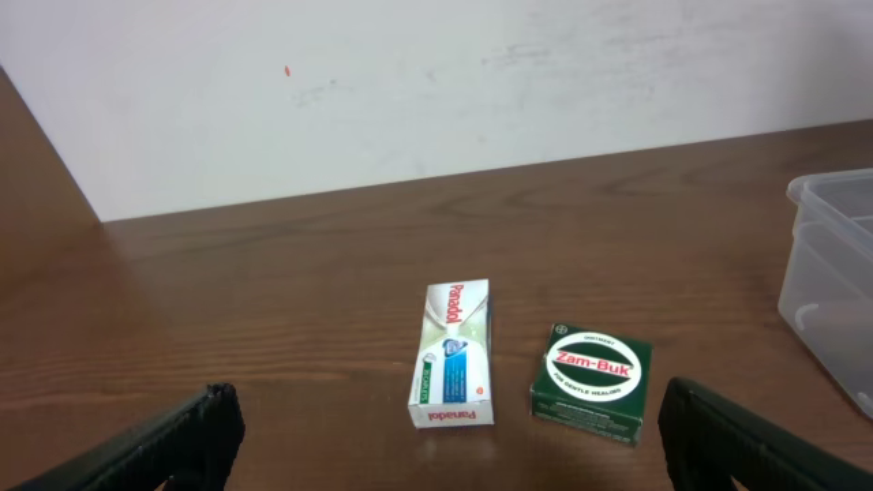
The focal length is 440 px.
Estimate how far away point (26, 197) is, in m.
0.554
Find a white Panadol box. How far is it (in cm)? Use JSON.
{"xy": [450, 396], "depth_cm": 26.8}
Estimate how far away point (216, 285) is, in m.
0.461
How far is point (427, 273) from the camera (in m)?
0.425
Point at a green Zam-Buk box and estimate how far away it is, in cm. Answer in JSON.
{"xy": [592, 377], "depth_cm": 26.4}
